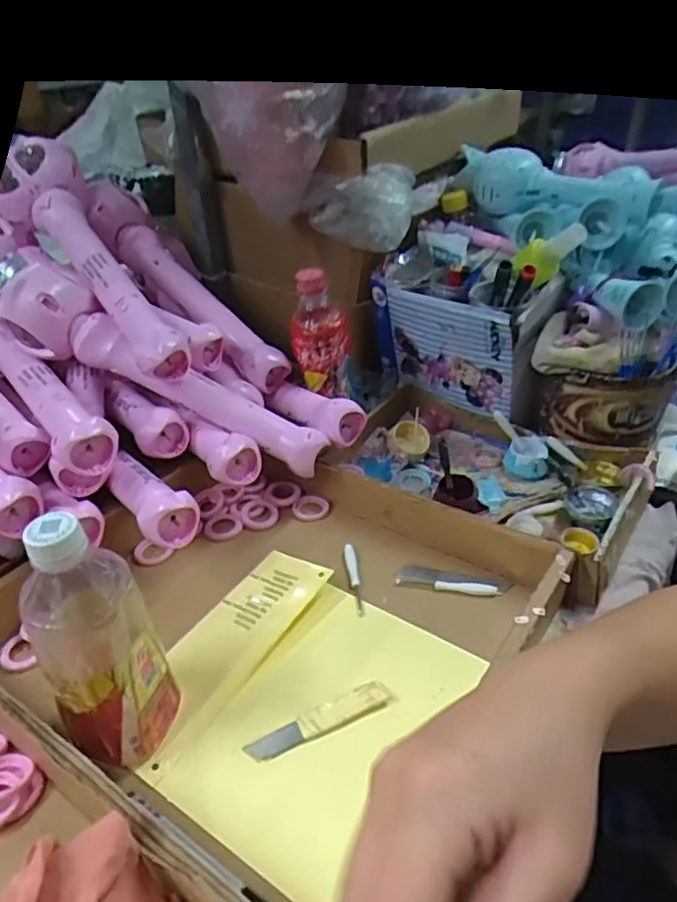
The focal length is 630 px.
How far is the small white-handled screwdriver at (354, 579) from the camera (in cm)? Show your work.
Opposite edges: (346, 543), (362, 614)
True size across the view ≈ 6.5 cm
Size in the image = √((362 − 346)² + (614 − 543)²) = 73 px
Depth = focal length × true size ÷ size in the image = 630 × 6.5 ÷ 73 = 56.1 cm
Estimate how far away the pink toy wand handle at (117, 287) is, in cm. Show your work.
Opposite edges: (42, 193), (180, 377)
True size across the view ≈ 22.7 cm
Size in the image = √((180 − 42)² + (377 − 193)²) = 230 px
Depth = focal length × true size ÷ size in the image = 630 × 22.7 ÷ 230 = 62.2 cm
